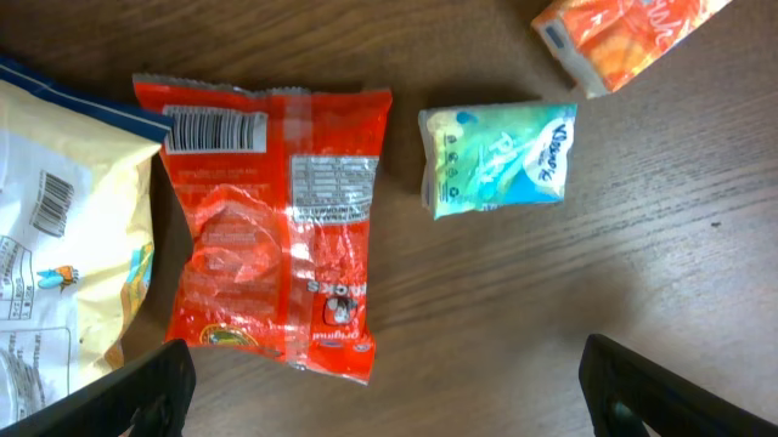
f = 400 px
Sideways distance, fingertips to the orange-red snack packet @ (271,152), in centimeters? left by 5.0
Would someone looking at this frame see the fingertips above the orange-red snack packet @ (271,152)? no
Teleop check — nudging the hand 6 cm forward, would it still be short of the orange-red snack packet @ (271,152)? yes
